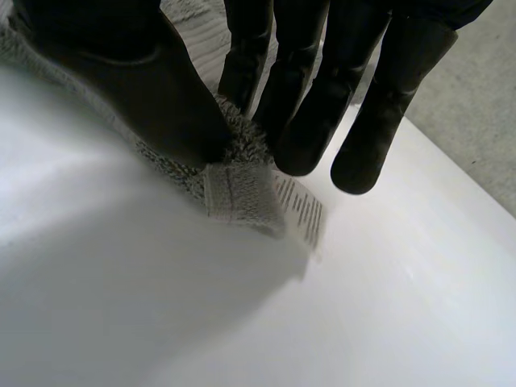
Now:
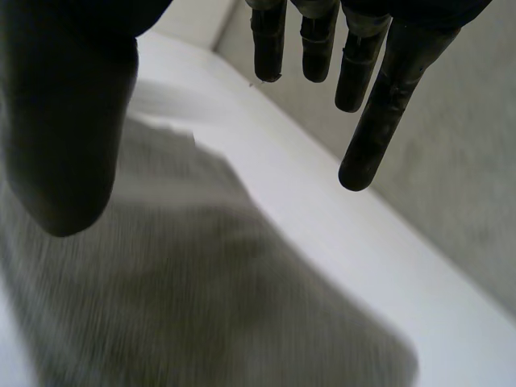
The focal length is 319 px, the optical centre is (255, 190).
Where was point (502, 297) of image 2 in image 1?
[422, 117]
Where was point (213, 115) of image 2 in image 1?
out of view
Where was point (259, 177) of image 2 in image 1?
out of view
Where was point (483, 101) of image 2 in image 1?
out of view
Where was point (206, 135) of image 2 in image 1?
out of view
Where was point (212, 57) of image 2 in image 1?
out of view
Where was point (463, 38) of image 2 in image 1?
out of view
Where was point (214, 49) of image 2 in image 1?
out of view
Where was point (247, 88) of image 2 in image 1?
out of view
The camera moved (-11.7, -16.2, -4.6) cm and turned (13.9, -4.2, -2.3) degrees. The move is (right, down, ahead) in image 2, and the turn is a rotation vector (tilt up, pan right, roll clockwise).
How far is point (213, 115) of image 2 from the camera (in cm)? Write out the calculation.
Match in image 1: out of view, so can't triangulate
Depth ≈ 54.5 cm
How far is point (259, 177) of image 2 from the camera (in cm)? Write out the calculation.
Match in image 1: out of view, so can't triangulate
Depth ≈ 46.3 cm
